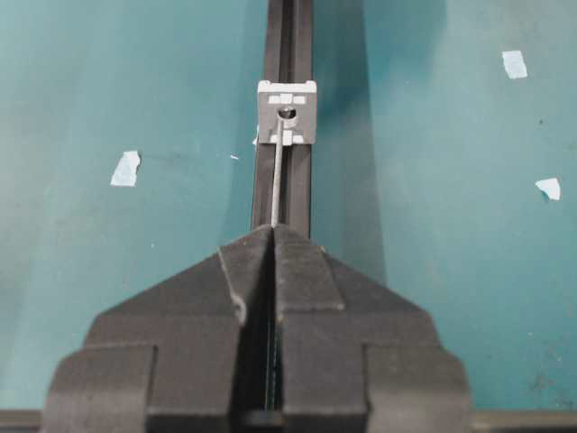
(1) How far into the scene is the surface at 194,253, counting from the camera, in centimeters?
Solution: Depth: 23.1 centimeters.
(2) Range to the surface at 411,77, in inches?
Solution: 11.0 inches from the camera.
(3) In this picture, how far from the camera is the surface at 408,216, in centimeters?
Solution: That's 23.9 centimeters.
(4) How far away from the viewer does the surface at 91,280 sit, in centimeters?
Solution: 22.5 centimeters, roughly.
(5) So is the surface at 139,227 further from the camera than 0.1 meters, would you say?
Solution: Yes
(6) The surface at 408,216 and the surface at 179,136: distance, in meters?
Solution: Around 0.106 meters, point to point.
